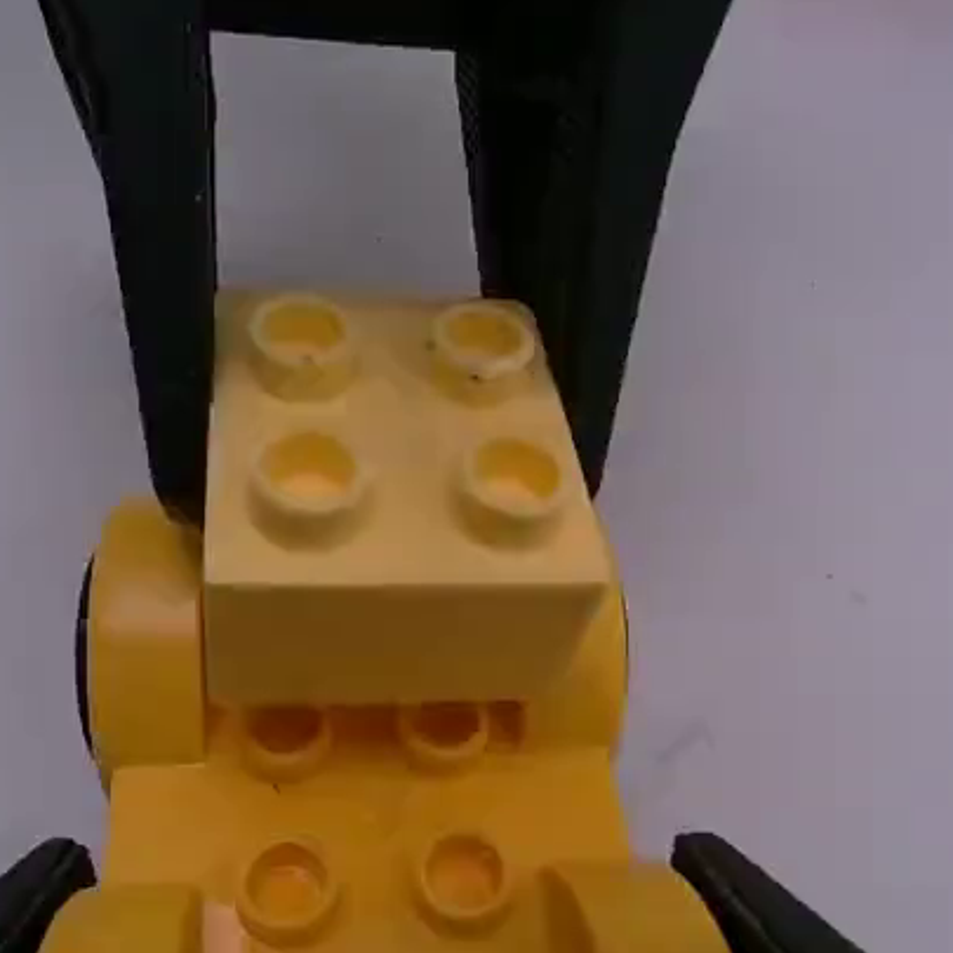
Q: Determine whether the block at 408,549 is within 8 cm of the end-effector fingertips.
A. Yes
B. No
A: A.
